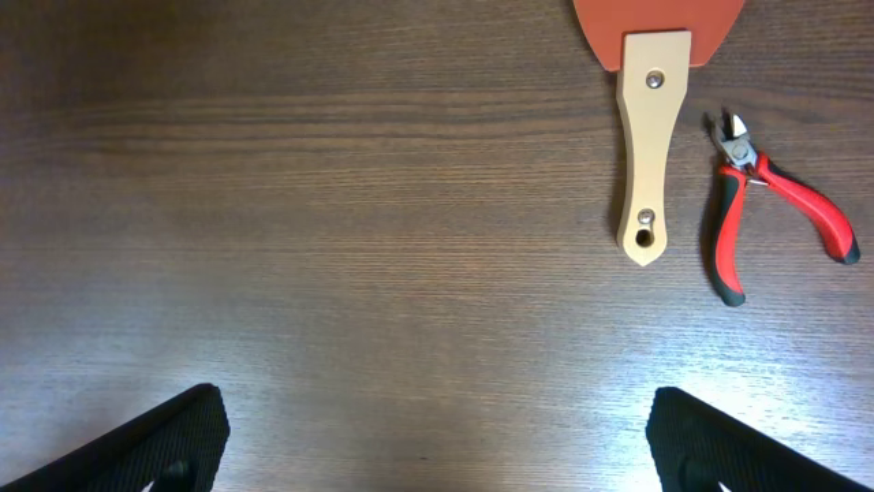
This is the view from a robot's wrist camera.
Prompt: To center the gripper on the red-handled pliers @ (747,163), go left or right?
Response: My answer: right.

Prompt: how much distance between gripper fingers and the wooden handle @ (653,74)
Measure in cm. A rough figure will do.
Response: 23 cm from the fingertips.

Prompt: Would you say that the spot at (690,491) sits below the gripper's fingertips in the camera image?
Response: Yes.

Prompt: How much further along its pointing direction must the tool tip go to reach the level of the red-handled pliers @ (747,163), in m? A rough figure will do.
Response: 0.18 m along the approach axis.

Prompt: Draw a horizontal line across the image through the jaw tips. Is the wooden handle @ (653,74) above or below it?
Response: In the image, the wooden handle @ (653,74) is above the jaw tips.

